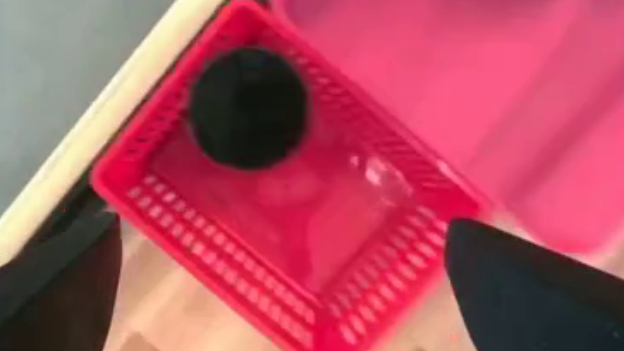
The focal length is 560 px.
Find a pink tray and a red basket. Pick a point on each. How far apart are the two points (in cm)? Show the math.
Pink tray: pixel (568, 90), depth ≈ 29.6 cm
Red basket: pixel (308, 236), depth ≈ 31.1 cm
Offset across the image ≈ 15.9 cm
Depth offset = 31.1 − 29.6 = 1.5 cm
Total distance = √(offset across the image² + depth offset²) = √(15.9² + 1.5²) = 16.0 cm
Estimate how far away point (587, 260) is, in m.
0.31
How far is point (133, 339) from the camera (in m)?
0.32
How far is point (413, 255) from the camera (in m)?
0.27
